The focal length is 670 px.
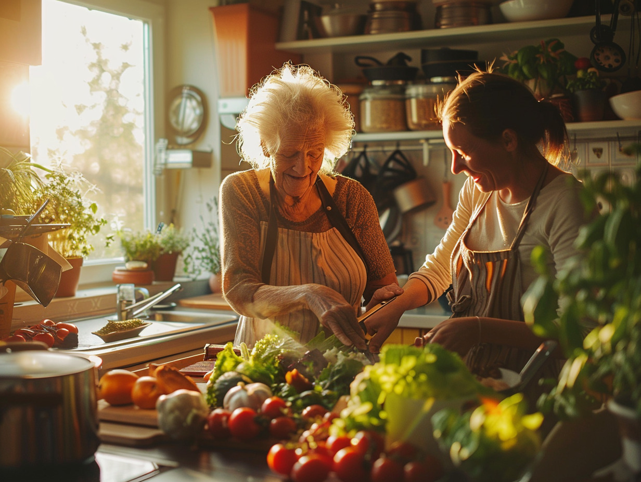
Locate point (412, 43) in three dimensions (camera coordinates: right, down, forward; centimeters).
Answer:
(44, -96, 324)

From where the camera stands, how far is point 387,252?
206 cm

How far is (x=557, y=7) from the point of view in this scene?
2.81 meters

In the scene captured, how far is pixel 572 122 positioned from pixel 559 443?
214 centimetres

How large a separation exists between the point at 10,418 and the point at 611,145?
9.23 ft

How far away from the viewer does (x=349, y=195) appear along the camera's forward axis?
2041 millimetres

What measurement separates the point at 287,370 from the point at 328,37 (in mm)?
2327

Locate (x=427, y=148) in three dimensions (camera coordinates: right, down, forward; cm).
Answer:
(52, -45, 324)

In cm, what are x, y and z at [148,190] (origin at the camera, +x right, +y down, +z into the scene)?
(-92, -27, 357)

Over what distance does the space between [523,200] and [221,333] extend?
59.8 inches

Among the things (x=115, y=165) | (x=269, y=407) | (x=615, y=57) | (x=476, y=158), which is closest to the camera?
(x=269, y=407)

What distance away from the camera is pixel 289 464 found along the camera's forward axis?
953 millimetres

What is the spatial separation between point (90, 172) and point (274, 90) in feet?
5.62

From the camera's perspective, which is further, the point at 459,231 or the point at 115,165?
the point at 115,165

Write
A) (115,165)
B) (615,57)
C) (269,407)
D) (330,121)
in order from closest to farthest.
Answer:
(269,407) → (330,121) → (615,57) → (115,165)

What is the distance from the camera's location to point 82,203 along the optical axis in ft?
9.30

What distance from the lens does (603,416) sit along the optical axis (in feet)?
3.51

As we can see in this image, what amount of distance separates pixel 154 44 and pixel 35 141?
0.93m

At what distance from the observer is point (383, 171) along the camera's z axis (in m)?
3.37

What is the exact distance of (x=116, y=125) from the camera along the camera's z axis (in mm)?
3383

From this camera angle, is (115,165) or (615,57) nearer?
(615,57)

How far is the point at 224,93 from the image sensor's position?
10.8ft
